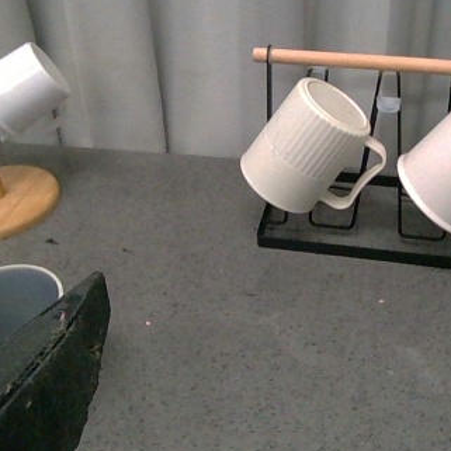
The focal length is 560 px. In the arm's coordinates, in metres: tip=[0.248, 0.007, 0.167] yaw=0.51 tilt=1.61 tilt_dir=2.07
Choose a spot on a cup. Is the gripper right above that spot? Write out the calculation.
Cup: at (319, 129)
Where the gripper would land: below the picture
Error right in the picture ~ 0.020 m
Error up in the picture ~ 0.336 m
Picture right, in the arm's axes = (cos(yaw), sin(yaw)) = (cos(0.51), sin(0.51)) = (0.873, 0.488)
Picture up, in the arm's axes = (-sin(yaw), cos(yaw)) = (-0.488, 0.873)
Move = error right * picture right + error up * picture up = 0.020 * (0.873, 0.488) + 0.336 * (-0.488, 0.873) = (-0.147, 0.303) m
Target = tip + move = (0.248, 0.007) + (-0.147, 0.303) = (0.101, 0.310) m
Distance to move = sqrt((-0.147)**2 + 0.303**2) = 0.337 m
Lined up (within 0.02 m)? 0.337 >= 0.02, so no
